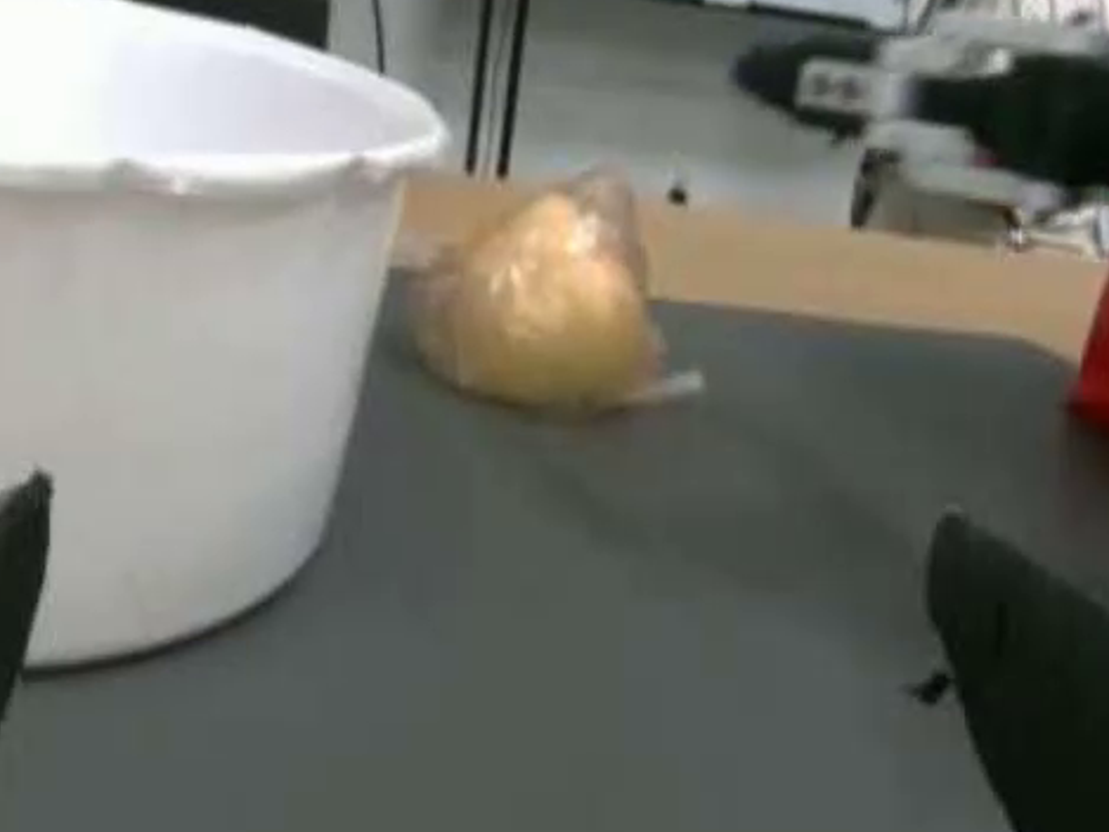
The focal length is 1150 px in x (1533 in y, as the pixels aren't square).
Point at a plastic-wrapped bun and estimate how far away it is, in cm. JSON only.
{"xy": [528, 313], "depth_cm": 43.5}
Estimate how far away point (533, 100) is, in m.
2.982
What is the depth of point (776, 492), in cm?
46.5
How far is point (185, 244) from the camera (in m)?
0.250
